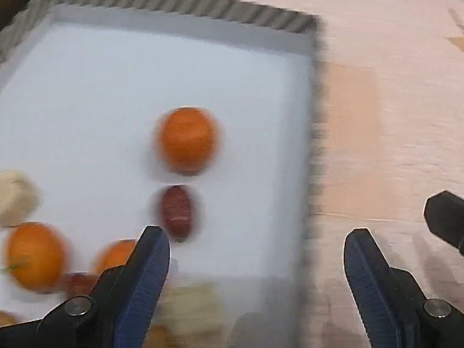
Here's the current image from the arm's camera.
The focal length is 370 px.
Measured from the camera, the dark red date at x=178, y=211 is 0.172 m away.
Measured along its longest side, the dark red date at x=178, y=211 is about 0.028 m.
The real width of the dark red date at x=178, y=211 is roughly 0.019 m.
